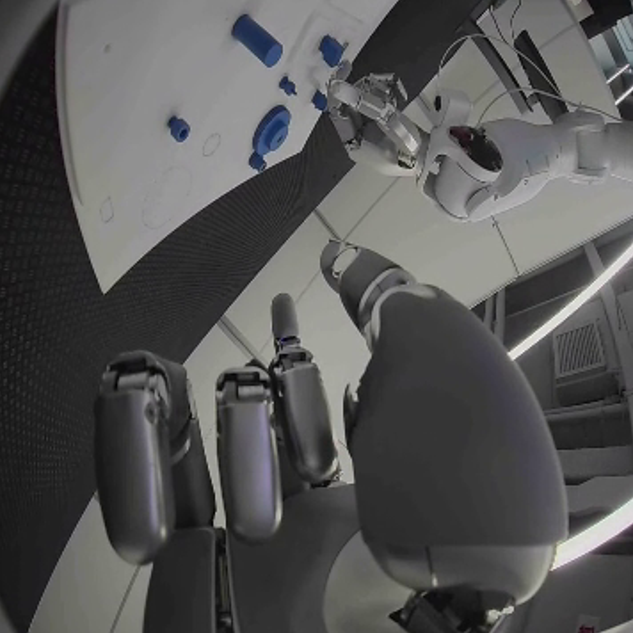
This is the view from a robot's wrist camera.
Query: Is pixel column 251, row 210 less than 0.8 m from the camera?
1. No
2. Yes
Result: 2.
Query: Depth check: is pixel column 178, row 127 in front of pixel column 203, row 365 from the camera's point of view?
1. Yes
2. No
Result: 1.
Query: How far is pixel column 537, row 370 from me, looking through this camera?
1. 1.127 m
2. 0.639 m
3. 1.990 m
Result: 3.
